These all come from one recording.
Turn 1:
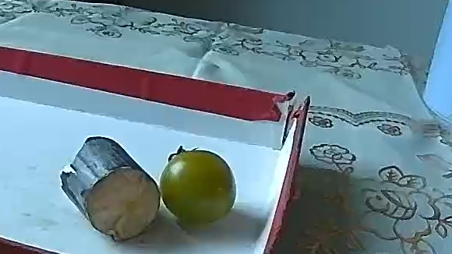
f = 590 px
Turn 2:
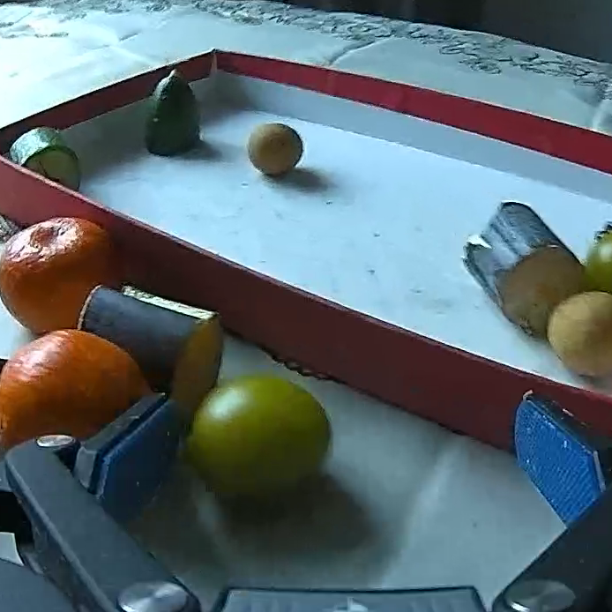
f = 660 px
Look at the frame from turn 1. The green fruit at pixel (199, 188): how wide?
0.03 m
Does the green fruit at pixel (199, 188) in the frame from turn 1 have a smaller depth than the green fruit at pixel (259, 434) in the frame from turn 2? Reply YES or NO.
NO
